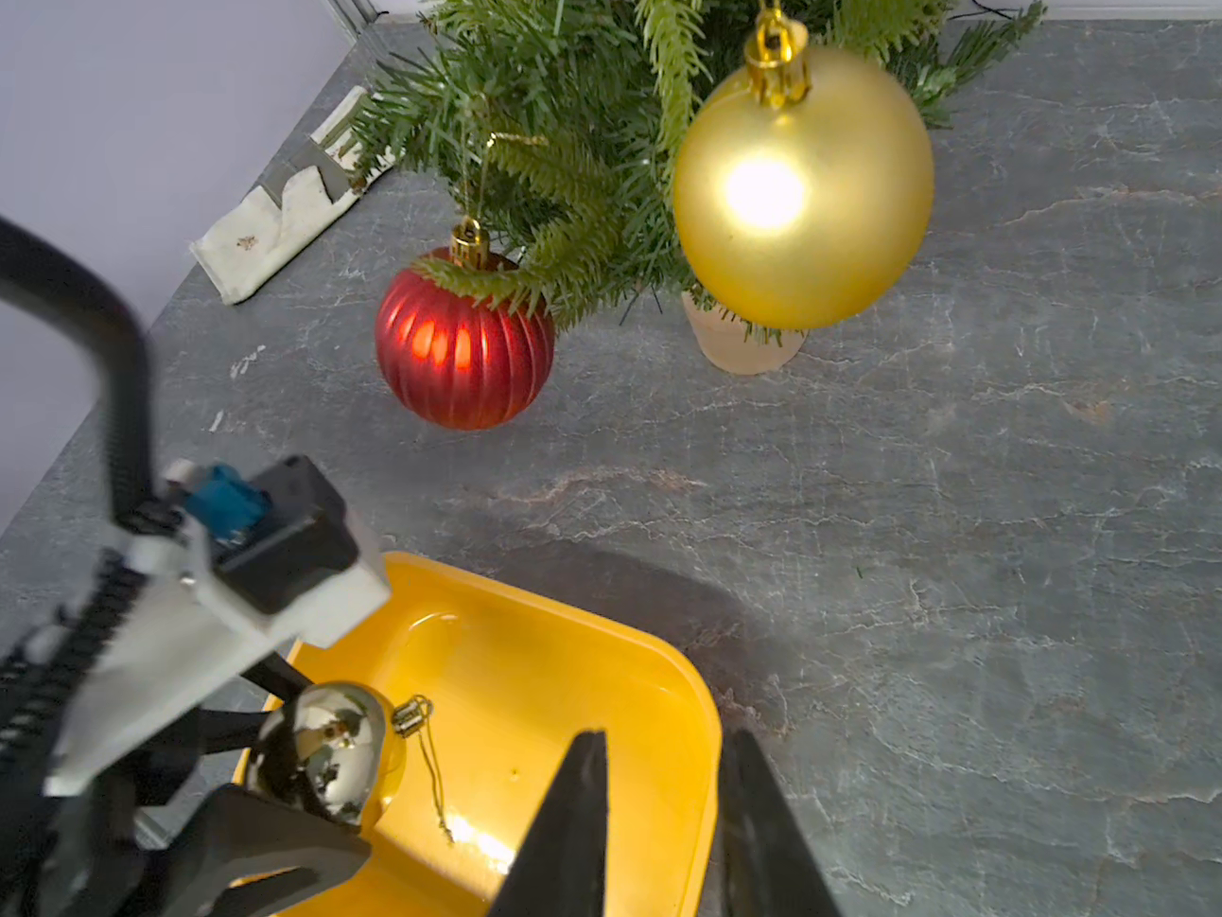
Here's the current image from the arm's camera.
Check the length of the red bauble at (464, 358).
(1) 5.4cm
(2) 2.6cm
(1)
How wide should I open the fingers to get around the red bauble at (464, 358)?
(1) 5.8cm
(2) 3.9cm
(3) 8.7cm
(2)
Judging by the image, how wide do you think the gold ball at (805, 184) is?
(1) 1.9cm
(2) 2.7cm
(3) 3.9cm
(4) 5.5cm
(4)
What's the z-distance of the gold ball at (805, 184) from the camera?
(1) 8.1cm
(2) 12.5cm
(2)
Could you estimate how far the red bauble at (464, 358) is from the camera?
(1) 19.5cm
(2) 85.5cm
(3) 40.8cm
(1)
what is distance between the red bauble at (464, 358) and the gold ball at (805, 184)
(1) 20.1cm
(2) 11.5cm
(2)
